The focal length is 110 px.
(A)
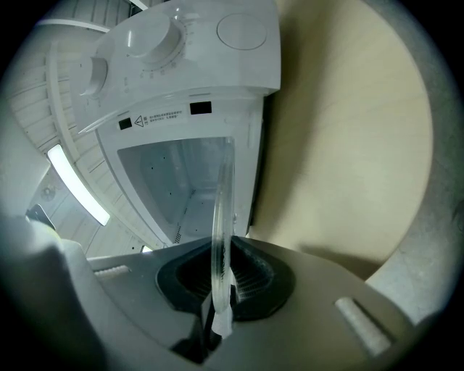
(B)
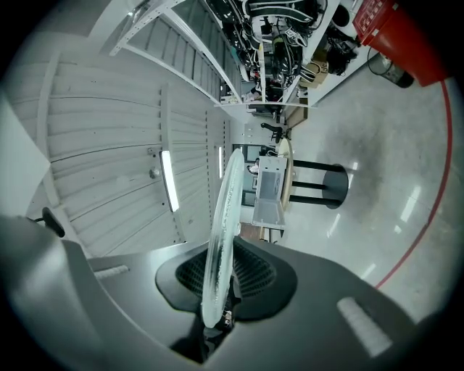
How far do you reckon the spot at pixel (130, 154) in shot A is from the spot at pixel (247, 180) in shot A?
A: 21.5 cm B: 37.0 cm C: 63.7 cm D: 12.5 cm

A

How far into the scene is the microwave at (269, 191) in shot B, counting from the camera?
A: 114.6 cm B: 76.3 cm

A

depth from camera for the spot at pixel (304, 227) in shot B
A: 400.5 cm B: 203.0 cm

B

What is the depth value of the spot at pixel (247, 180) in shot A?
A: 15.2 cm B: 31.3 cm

A

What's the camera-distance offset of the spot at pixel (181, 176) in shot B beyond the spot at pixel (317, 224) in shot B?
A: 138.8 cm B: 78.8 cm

A

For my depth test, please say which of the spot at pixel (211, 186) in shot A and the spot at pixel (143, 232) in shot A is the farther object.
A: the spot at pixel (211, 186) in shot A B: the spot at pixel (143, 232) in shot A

B

